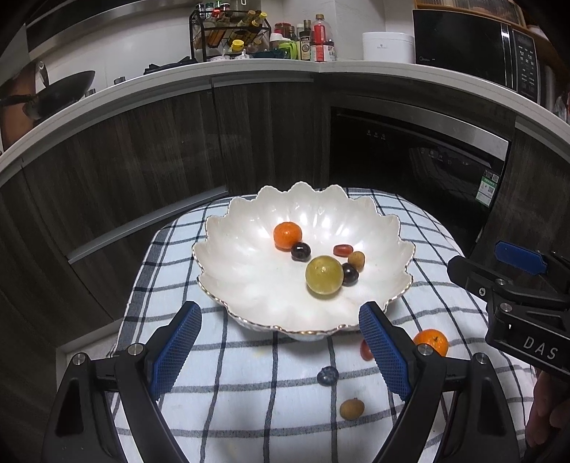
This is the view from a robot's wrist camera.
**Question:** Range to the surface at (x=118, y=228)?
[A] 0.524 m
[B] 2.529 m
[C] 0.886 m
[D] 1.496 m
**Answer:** [A] 0.524 m

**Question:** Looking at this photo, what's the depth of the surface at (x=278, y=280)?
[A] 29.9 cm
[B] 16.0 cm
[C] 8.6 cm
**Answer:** [A] 29.9 cm

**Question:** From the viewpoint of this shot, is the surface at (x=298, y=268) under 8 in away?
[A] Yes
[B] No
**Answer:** [B] No

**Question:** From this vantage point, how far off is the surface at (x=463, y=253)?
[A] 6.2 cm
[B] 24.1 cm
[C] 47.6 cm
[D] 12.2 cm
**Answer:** [C] 47.6 cm

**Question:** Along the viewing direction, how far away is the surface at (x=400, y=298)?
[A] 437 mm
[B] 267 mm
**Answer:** [B] 267 mm

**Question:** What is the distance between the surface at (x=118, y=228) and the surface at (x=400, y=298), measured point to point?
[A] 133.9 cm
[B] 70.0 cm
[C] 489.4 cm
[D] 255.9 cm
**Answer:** [B] 70.0 cm

